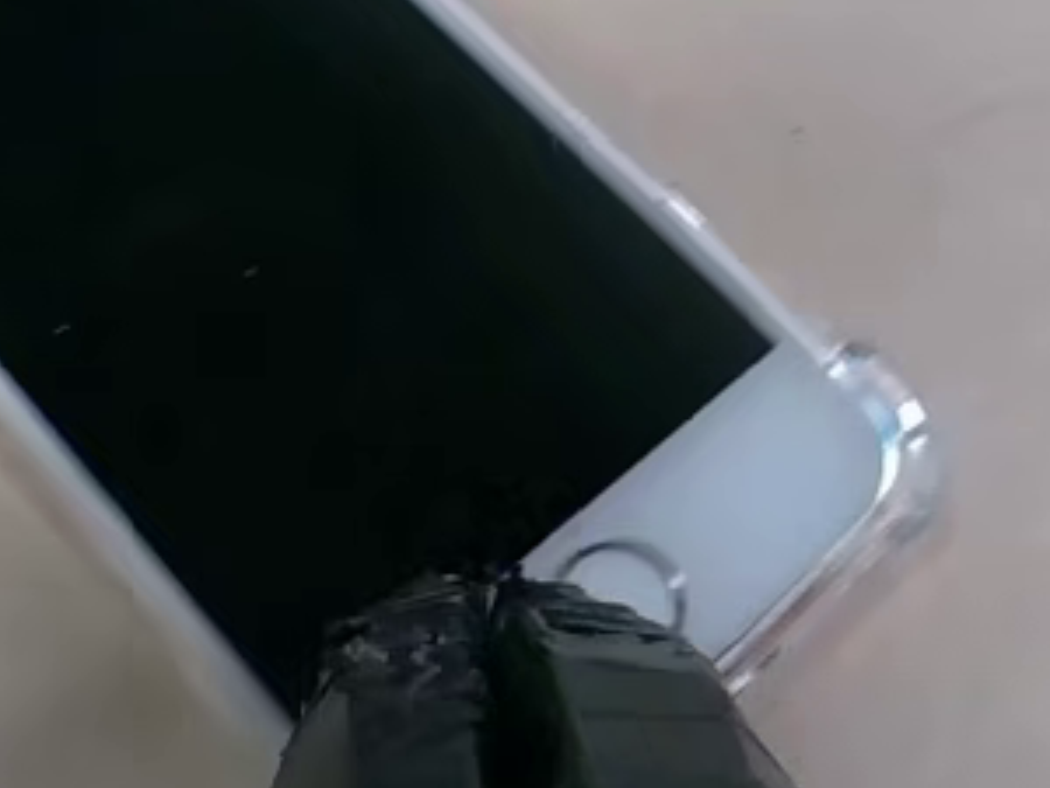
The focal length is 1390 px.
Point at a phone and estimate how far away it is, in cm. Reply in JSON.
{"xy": [313, 302], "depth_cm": 11.3}
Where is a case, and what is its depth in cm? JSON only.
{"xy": [904, 499], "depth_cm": 10.4}
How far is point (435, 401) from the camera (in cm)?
10.9
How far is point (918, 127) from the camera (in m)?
0.115
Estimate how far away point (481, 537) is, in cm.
10.5
